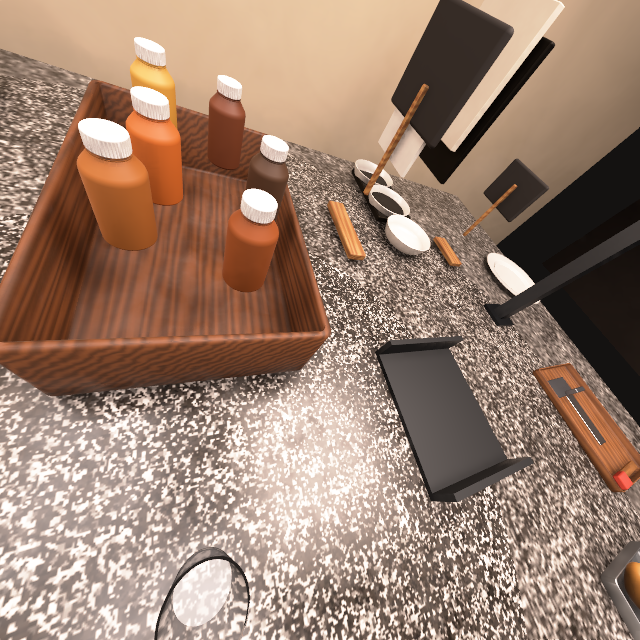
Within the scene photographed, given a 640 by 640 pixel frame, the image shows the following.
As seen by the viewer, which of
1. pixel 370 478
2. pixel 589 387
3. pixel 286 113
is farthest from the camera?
pixel 286 113

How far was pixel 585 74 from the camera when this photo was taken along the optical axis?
3.506 ft

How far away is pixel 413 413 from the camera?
48.1cm

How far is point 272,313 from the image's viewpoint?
482 millimetres

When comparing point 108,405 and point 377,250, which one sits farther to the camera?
point 377,250

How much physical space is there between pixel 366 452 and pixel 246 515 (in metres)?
0.20

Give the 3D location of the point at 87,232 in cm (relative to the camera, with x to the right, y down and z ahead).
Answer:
(-37.3, -14.1, 40.4)

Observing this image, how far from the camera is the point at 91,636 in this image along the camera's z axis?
0.753 feet

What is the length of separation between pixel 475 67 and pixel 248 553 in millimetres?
742

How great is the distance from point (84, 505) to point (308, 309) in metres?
0.34

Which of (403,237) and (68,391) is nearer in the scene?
(68,391)

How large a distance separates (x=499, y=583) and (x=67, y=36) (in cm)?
152.3

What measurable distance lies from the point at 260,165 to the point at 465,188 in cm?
152.0

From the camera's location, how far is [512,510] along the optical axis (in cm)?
46.3

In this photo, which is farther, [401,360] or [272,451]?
[401,360]

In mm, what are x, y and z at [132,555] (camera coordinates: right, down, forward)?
(-197, 247, 264)

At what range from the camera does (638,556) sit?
0.52 m

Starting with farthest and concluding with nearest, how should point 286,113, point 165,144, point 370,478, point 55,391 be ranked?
point 286,113
point 370,478
point 165,144
point 55,391

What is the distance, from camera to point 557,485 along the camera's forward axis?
21.13 inches

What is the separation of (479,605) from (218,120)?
852mm

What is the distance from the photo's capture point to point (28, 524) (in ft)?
0.82

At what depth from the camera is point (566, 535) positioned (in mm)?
479

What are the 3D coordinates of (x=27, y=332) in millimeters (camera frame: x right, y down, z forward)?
(-298, 13, 256)
